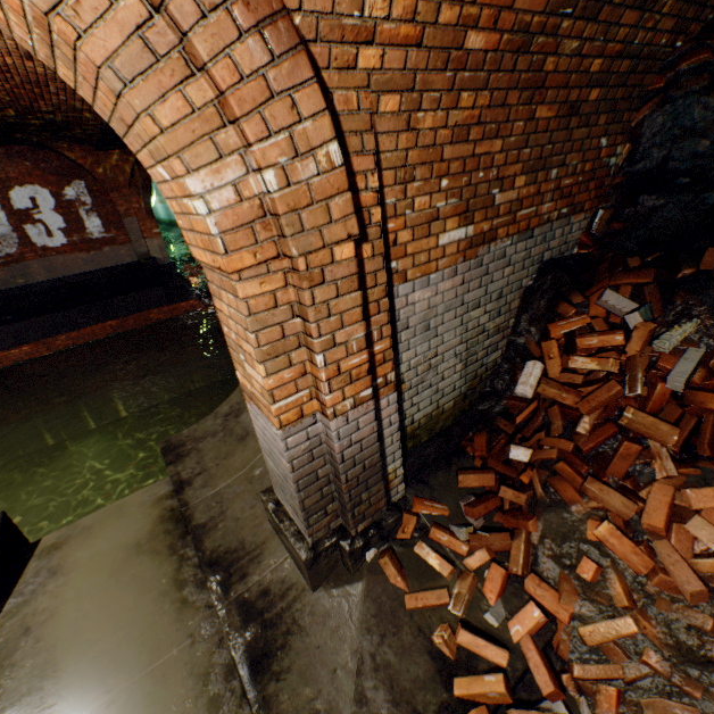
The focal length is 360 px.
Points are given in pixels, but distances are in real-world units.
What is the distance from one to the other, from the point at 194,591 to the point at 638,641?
3.28m

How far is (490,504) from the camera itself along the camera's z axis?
305 cm

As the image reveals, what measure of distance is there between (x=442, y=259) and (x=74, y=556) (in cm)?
463

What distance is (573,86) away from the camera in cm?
280

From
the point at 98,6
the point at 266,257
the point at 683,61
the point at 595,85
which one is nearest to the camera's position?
the point at 98,6

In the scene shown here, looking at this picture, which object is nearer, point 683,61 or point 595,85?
point 595,85

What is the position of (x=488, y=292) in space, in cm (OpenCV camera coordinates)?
(117, -58, 326)

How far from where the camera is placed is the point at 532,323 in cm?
357

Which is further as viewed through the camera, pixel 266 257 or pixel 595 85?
pixel 595 85

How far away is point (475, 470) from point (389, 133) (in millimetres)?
2718

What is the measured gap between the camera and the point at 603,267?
329 centimetres

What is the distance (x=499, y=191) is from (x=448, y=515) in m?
2.71

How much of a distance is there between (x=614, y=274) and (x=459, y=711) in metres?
3.33

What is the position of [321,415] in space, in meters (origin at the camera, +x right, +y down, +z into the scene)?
(-0.23, 0.38, 2.38)

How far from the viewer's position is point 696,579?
2.03m

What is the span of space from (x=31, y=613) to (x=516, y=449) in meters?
4.46

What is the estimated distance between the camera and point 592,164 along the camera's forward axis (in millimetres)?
3513

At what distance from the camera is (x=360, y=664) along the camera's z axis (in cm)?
237

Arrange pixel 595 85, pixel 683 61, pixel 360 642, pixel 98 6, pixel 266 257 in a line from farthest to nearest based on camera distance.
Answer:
pixel 683 61 → pixel 595 85 → pixel 360 642 → pixel 266 257 → pixel 98 6

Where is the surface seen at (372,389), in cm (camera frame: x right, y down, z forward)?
(10, 21, 240)

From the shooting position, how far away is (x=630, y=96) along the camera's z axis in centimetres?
335

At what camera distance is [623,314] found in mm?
2909

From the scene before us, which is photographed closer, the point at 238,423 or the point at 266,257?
the point at 266,257
